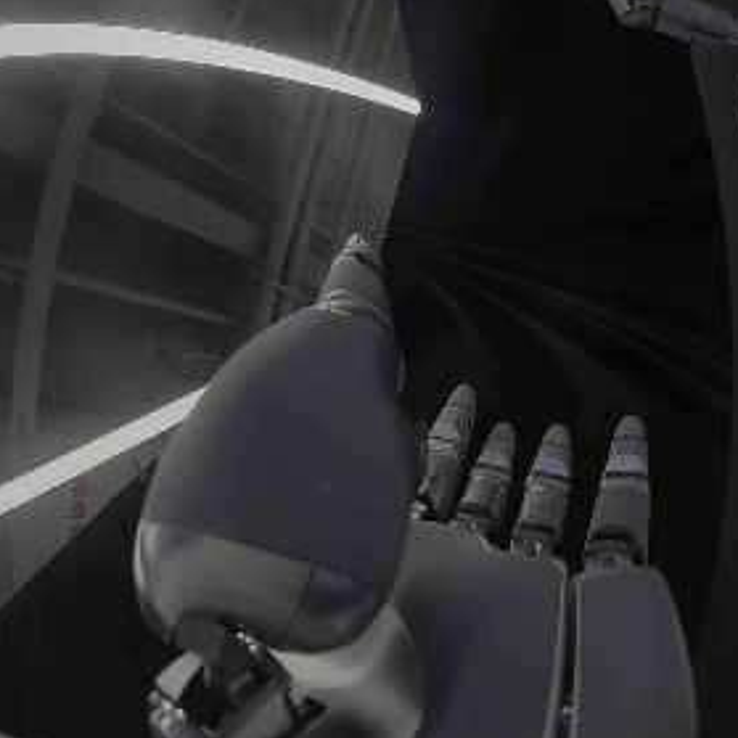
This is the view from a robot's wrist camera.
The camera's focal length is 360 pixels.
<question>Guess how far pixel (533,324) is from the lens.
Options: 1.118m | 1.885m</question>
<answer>1.118m</answer>
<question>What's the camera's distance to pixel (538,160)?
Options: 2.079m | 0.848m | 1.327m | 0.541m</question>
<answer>1.327m</answer>
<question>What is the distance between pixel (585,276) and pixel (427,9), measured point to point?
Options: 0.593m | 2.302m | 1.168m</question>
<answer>1.168m</answer>
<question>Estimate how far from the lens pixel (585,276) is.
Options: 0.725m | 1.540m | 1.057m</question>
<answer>1.057m</answer>
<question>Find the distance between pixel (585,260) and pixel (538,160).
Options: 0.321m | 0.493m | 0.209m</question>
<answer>0.493m</answer>
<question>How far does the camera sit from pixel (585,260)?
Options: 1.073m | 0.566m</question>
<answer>1.073m</answer>
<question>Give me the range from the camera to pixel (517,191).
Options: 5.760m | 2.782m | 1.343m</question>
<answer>1.343m</answer>
